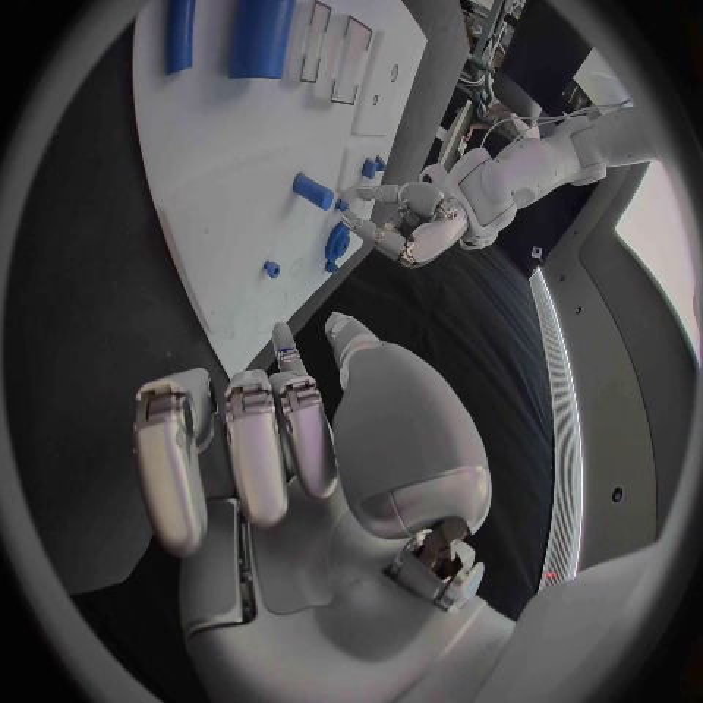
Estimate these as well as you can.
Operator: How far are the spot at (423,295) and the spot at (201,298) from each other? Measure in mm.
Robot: 1083 millimeters.
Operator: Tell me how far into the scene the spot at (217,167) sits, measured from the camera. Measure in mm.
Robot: 89 millimeters.
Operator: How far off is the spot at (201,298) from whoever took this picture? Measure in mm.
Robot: 129 millimeters.
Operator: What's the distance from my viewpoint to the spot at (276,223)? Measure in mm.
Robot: 163 millimeters.
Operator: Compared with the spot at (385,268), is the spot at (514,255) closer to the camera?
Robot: No.
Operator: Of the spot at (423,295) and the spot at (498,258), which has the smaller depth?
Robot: The spot at (423,295).
